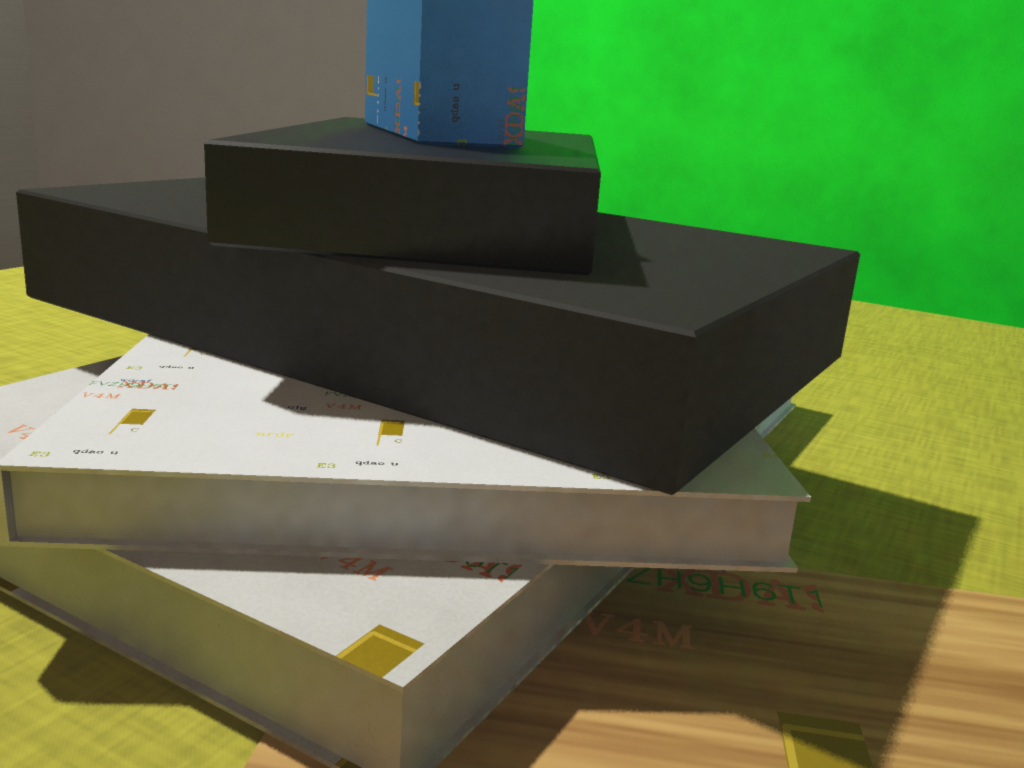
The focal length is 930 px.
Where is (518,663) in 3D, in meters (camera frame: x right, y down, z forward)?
(0.001, 0.052, 0.173)

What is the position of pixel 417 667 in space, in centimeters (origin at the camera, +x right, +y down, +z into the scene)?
(-1.4, 4.3, 14.0)

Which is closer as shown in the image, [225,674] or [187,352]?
[225,674]

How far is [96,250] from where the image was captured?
241 mm

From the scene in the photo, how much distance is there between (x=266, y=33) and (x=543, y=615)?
3.48 m

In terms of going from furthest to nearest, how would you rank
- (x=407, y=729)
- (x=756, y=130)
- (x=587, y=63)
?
(x=587, y=63) > (x=756, y=130) > (x=407, y=729)

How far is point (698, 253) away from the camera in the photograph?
0.23m

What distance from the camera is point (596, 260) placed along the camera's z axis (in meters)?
0.21

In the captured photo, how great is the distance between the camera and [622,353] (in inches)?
6.48

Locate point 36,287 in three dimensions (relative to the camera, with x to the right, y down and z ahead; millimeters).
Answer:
(-133, -27, 260)

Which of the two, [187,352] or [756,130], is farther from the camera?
[756,130]

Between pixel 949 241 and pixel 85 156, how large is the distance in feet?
11.82

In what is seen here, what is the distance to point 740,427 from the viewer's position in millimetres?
191

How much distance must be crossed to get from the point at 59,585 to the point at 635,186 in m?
0.61

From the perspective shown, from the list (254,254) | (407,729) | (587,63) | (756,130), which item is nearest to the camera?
(407,729)

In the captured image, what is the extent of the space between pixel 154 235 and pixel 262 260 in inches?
1.47

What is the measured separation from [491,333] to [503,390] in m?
0.01

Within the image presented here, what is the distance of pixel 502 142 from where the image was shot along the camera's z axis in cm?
22.3

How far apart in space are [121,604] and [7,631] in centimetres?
2.6

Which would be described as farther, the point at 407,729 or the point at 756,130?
the point at 756,130

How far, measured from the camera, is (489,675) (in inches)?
6.44

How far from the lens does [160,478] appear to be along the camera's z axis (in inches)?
6.48

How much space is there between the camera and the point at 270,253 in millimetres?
207
